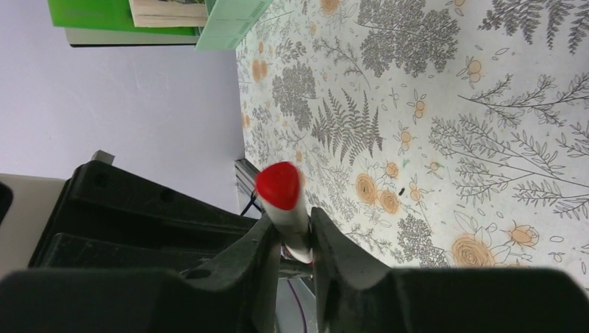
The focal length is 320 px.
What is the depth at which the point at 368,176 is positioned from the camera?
0.39 metres

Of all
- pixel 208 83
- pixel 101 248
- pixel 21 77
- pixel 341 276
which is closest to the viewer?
pixel 341 276

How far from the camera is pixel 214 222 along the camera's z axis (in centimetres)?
16.8

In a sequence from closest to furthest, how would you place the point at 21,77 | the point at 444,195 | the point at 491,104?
the point at 491,104
the point at 444,195
the point at 21,77

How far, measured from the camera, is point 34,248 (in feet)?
0.50

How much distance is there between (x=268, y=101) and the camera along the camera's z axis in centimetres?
61.4

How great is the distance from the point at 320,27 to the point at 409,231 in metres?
0.28

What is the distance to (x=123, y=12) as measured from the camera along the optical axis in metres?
0.55

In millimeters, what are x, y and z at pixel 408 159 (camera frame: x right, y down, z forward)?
(117, -7, 325)

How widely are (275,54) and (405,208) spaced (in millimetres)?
348

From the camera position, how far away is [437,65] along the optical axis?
27.3 cm

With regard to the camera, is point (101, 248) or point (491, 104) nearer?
point (101, 248)

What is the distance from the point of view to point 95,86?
2.286 ft

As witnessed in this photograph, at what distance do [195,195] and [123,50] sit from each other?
1.311ft

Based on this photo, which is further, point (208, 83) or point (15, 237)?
point (208, 83)

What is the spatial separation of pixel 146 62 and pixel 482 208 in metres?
0.73

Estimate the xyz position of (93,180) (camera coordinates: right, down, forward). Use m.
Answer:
(-0.100, 0.007, 0.157)

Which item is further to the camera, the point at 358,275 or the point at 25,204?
the point at 25,204

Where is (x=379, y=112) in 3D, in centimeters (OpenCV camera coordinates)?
(9.4, -5.9, 34.8)

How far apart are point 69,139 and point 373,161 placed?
2.227ft

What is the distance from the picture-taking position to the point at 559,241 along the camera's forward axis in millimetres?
215

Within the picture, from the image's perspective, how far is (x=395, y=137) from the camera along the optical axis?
1.098ft

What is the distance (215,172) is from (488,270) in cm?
90.3
